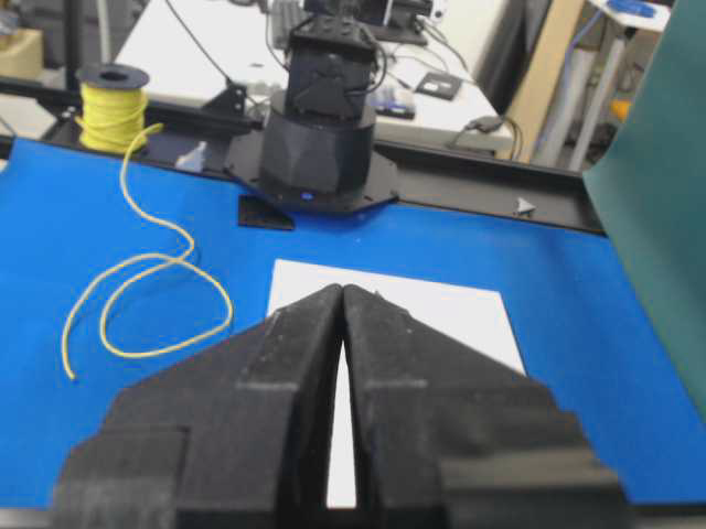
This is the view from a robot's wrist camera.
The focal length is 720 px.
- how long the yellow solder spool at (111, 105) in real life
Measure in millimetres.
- 103 mm
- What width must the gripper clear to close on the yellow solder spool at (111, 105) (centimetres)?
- 6.9 cm
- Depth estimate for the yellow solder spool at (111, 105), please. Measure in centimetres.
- 78.2 cm
